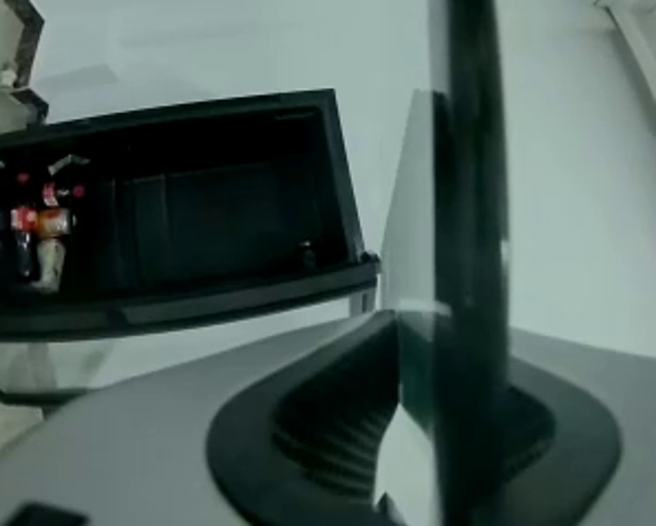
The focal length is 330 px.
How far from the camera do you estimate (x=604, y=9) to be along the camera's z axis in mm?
997

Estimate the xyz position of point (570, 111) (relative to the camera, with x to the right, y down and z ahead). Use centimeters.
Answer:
(102.8, -59.4, 106.8)

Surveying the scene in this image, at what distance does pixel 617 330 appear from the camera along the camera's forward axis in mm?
1104

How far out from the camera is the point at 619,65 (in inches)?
41.81

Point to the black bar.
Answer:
(458, 255)

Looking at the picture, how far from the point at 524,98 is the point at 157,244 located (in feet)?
4.517

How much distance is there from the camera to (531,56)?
3.453ft

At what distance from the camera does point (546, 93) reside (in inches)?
41.85

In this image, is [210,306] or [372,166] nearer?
[210,306]

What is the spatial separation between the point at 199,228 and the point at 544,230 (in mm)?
1145

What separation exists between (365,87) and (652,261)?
148.1 cm

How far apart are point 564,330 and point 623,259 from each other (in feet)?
1.424

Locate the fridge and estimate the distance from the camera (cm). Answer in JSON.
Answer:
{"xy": [138, 213], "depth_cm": 87.2}

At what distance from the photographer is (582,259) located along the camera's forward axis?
1.091 metres

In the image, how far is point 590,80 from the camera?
1.065 metres

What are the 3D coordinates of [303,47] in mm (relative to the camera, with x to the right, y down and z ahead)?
(-109, -693, 956)

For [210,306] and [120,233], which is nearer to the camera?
[210,306]

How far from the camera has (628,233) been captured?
109.3cm
